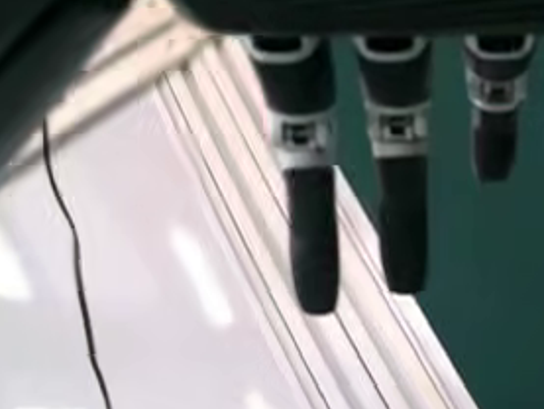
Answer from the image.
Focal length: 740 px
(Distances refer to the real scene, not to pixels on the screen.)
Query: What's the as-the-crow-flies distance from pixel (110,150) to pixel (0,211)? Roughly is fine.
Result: around 14 cm
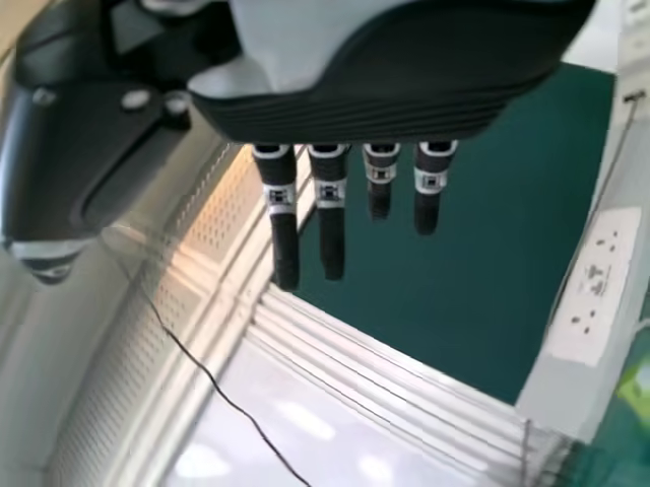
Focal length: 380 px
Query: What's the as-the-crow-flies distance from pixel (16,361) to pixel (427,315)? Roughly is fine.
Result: around 94 cm
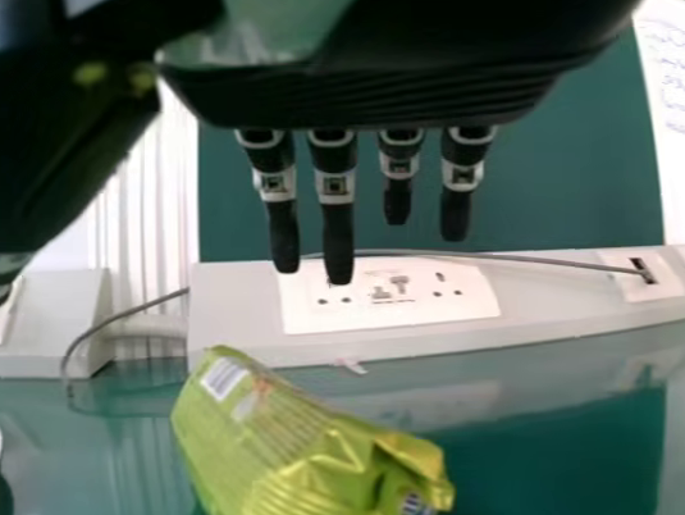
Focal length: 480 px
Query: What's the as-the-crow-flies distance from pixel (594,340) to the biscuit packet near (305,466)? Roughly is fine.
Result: around 48 cm
